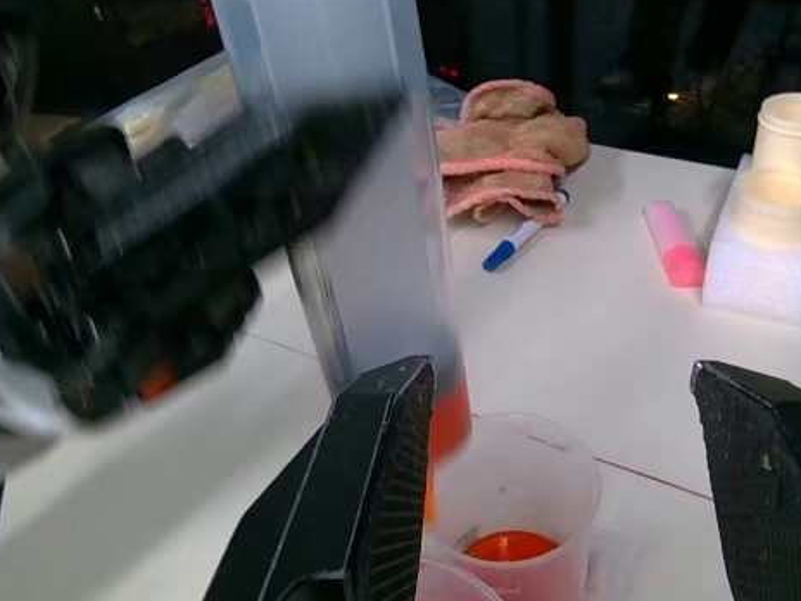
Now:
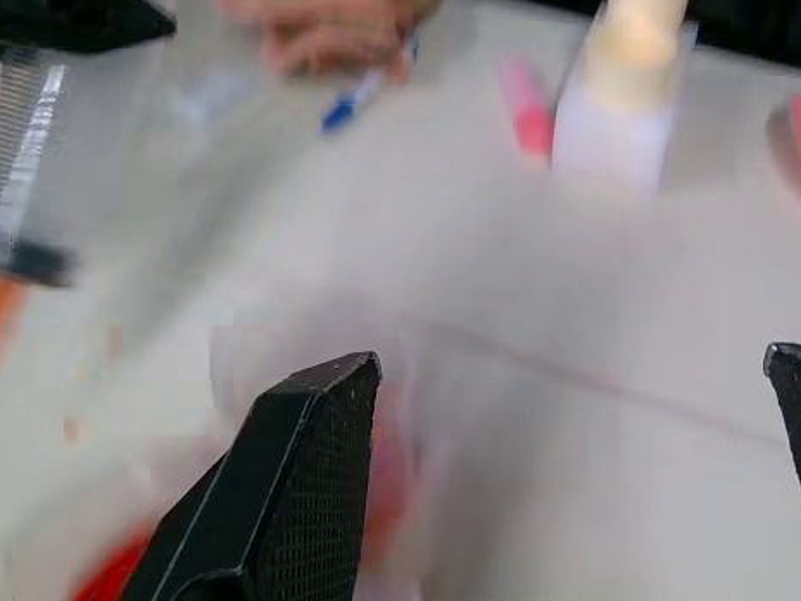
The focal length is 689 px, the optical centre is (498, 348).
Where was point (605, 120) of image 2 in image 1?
[756, 257]
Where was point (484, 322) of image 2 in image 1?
[642, 449]
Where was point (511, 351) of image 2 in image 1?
[671, 479]
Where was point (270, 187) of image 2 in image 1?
hidden
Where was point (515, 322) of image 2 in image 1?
[673, 450]
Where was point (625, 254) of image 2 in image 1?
hidden
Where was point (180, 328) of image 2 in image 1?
hidden
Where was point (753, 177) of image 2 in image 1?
out of view
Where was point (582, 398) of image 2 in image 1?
hidden
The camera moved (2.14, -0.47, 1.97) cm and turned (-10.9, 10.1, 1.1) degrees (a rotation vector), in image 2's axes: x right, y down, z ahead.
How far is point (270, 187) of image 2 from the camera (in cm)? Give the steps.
In image 1: hidden, so can't triangulate
Depth ≈ 46.9 cm
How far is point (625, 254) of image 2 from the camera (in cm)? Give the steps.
In image 1: hidden, so can't triangulate
Depth ≈ 45.1 cm
